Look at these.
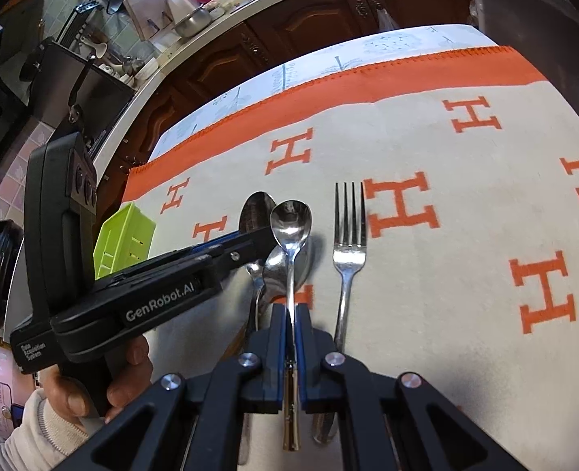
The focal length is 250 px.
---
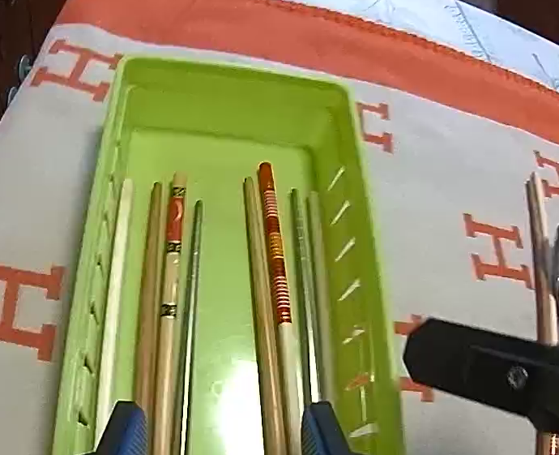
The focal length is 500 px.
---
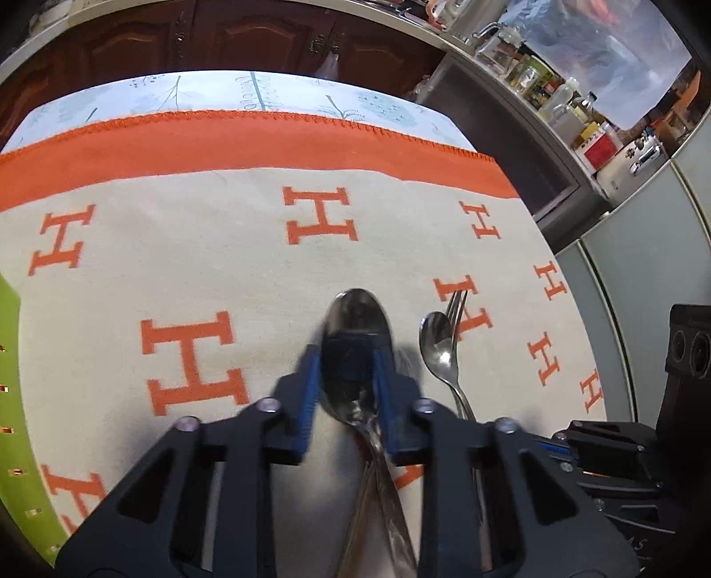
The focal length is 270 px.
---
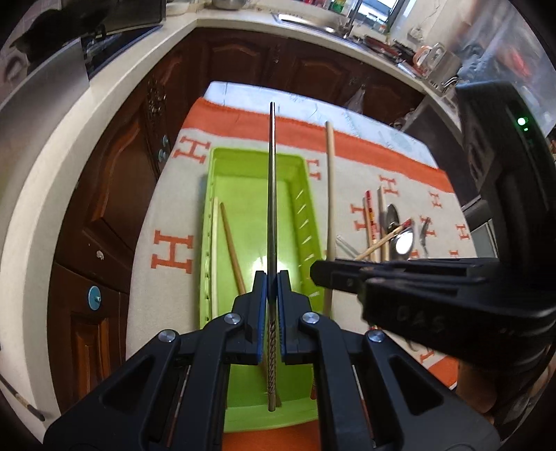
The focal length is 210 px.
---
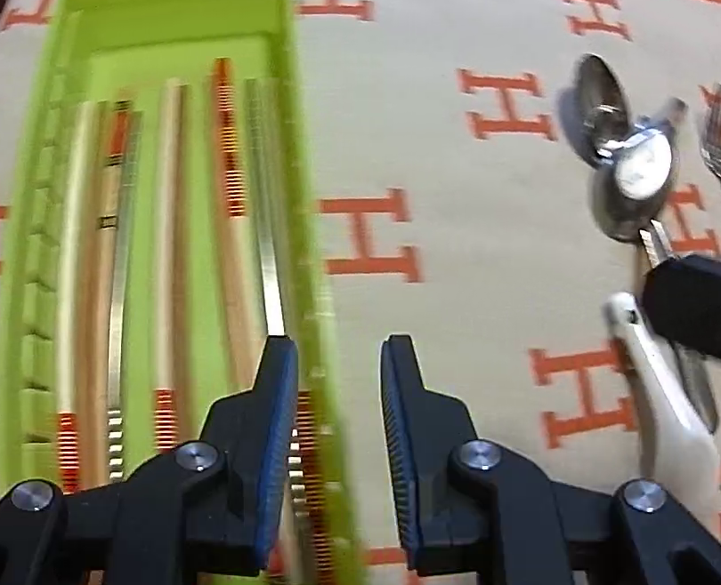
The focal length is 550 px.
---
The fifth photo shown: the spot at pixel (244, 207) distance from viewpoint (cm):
22.8
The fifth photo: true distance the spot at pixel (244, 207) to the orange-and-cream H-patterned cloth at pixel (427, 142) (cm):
9.4
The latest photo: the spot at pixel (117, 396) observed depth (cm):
20.0
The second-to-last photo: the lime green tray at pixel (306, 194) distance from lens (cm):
24.9
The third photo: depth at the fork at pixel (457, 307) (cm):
17.1
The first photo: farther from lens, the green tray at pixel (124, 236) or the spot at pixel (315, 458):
green tray at pixel (124, 236)
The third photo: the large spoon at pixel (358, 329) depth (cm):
11.6
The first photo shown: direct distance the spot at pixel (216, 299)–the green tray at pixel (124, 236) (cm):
15.8
